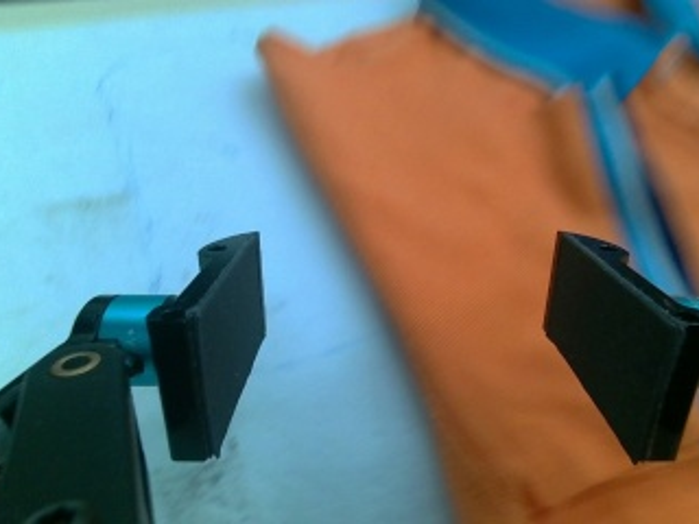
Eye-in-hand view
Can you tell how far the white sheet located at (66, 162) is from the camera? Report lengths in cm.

Approximately 17.2 centimetres

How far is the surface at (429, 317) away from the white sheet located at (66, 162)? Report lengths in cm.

Approximately 13.9 centimetres

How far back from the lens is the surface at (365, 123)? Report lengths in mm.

Approximately 191 millimetres

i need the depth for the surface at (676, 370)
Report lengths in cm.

Approximately 6.8 centimetres

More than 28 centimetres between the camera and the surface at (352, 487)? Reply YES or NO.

NO

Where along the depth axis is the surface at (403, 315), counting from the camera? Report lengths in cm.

Approximately 13.8 centimetres

